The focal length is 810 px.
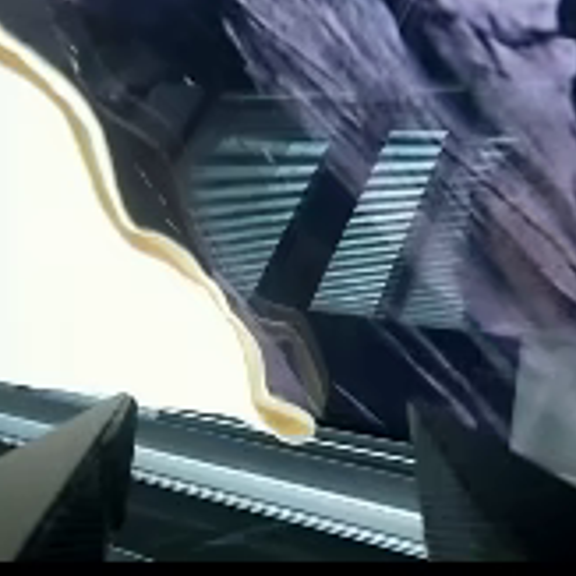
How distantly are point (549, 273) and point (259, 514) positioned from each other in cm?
24.2

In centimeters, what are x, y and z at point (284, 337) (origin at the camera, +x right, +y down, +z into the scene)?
(-0.1, 1.6, 25.5)

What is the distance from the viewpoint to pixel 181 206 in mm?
219

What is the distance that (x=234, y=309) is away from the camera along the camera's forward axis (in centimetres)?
25.3

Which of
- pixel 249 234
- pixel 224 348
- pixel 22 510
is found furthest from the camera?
pixel 224 348

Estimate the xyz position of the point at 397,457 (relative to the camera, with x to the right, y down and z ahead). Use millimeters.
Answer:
(39, 61, 292)

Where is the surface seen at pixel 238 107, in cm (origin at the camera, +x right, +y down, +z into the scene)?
(-1.1, -4.0, 18.2)

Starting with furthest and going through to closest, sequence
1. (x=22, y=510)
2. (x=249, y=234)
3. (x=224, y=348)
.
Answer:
1. (x=224, y=348)
2. (x=249, y=234)
3. (x=22, y=510)

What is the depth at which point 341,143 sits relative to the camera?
0.586ft

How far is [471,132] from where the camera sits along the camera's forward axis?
0.534ft

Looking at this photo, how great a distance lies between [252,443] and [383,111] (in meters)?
0.198

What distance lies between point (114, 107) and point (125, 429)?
0.085 m

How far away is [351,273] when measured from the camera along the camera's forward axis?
0.215 metres

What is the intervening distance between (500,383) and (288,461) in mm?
128

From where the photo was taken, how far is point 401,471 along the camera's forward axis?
0.978 feet

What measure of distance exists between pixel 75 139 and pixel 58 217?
42 mm

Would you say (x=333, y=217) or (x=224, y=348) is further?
(x=224, y=348)

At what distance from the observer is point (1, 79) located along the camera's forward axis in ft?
0.670

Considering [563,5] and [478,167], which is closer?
[563,5]

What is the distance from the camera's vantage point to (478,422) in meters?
0.250

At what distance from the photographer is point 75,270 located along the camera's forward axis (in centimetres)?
27.2

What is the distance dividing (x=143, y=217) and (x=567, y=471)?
0.151 meters

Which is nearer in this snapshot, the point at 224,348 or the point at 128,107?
the point at 128,107
